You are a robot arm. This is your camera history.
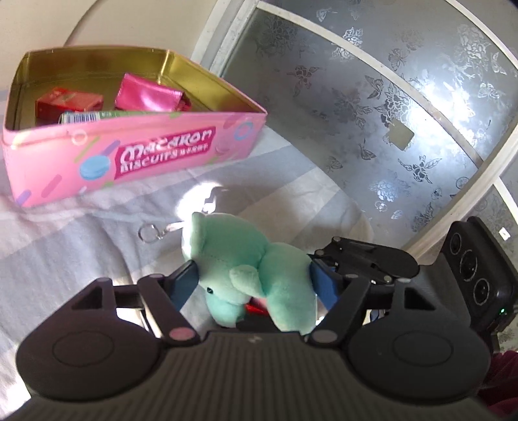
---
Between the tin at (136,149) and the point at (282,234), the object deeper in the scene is the point at (282,234).
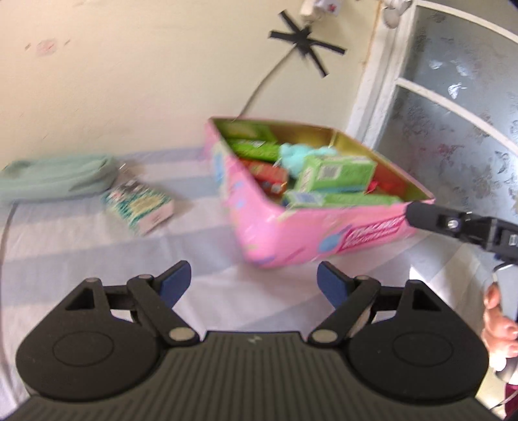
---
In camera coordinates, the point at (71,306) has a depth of 64mm.
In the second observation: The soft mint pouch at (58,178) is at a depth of 232mm.
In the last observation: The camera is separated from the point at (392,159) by 568mm.
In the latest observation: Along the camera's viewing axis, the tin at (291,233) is 210mm out.
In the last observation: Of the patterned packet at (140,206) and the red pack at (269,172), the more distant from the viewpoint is the red pack.
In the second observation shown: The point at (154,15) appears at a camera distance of 263mm.
